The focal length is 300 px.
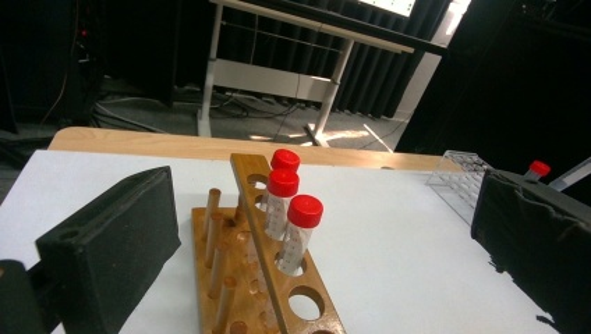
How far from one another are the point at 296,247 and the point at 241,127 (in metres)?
1.753

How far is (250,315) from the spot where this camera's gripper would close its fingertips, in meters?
0.173

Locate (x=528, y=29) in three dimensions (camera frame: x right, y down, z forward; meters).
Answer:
(0.936, -0.554, 1.205)

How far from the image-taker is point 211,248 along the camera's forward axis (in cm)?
25.3

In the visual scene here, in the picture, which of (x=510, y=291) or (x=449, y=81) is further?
(x=449, y=81)

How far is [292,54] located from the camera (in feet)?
6.901

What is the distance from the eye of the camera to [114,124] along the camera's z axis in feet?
5.048

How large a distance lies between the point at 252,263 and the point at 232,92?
2.101 metres

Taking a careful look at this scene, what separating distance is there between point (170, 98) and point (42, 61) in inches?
21.45

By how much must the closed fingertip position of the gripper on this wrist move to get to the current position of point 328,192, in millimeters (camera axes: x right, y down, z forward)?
(38, 29, 328)

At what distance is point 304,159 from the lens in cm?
54.5

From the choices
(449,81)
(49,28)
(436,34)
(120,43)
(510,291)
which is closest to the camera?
(510,291)

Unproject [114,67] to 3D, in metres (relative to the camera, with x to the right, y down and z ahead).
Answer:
(-1.055, -0.587, 1.757)

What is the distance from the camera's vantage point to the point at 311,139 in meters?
2.007

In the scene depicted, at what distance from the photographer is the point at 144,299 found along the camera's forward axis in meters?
0.240

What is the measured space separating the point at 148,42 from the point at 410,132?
144.8 cm

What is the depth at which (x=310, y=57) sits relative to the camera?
85.86 inches

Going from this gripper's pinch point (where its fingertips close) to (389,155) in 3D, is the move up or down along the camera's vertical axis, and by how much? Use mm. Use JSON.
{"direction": "up", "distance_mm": 35}

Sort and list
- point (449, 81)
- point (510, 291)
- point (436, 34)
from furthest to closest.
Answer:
point (436, 34)
point (449, 81)
point (510, 291)

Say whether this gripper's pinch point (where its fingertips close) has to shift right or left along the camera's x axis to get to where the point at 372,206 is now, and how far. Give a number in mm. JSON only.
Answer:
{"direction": "right", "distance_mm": 104}

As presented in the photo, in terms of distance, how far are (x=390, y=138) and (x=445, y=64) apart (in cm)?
100.9

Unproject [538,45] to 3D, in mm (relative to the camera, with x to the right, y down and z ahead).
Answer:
(949, -479, 1173)

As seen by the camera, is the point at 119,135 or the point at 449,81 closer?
the point at 119,135

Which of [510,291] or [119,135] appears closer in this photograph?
[510,291]

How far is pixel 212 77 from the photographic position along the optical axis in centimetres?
161.5

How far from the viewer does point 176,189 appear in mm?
359

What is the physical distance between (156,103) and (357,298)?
186.1 centimetres
